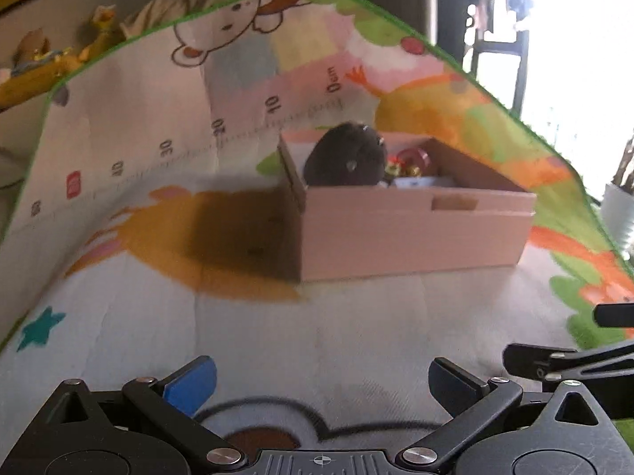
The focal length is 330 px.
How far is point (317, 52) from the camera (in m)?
0.452
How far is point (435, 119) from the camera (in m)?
0.453
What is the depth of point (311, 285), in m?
0.233
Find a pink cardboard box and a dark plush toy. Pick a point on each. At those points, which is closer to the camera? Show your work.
Pink cardboard box: at (343, 231), depth ≈ 21.5 cm
Dark plush toy: at (351, 155), depth ≈ 27.8 cm
Depths: 21.5 < 27.8
Answer: pink cardboard box
